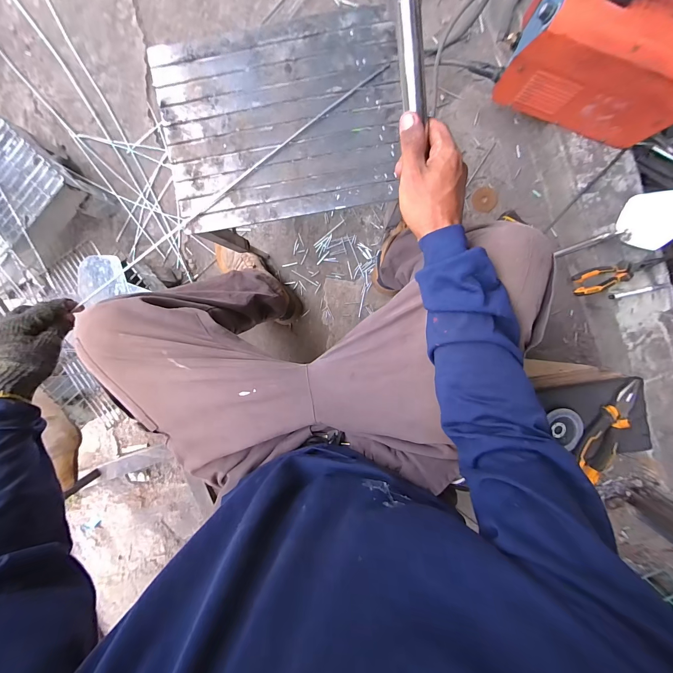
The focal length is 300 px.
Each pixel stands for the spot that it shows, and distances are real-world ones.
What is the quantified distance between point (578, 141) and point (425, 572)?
899 mm

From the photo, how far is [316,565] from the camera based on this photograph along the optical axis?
23.1cm

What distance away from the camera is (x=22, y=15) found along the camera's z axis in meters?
0.789

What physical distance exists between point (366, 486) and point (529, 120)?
0.888 metres

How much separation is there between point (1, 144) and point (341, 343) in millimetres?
882

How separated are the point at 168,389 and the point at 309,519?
0.836 ft

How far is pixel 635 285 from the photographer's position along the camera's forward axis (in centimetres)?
70.8

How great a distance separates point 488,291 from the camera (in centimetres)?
32.4

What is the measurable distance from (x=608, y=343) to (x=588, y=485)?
700mm

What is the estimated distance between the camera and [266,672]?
0.547ft

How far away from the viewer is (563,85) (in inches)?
22.94

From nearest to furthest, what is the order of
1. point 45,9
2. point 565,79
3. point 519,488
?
point 519,488
point 565,79
point 45,9

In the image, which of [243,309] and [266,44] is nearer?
[266,44]

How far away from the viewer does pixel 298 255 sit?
32.87 inches

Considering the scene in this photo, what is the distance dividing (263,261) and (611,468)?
44.87 inches

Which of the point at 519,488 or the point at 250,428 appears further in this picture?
the point at 250,428

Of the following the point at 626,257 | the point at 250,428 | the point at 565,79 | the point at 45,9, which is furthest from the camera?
the point at 45,9

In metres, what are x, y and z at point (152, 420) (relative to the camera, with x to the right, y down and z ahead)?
(-0.253, 0.116, 0.414)

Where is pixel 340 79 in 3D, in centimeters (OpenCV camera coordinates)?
(0.5, -35.4, 41.6)

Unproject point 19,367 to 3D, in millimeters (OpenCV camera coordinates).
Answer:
(-401, 39, 382)

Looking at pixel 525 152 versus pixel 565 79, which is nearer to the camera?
pixel 565 79

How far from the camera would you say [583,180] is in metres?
0.690

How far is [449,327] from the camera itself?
1.064 feet
